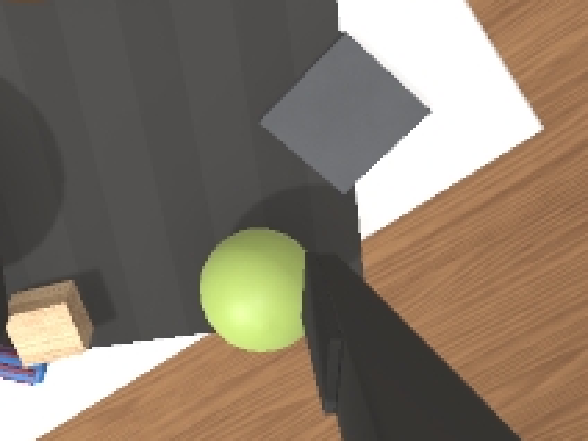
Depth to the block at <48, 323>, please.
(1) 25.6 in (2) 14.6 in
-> (2)
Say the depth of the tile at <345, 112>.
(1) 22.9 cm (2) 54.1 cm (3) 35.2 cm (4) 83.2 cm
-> (3)
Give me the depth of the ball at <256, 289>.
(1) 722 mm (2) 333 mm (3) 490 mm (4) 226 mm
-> (2)
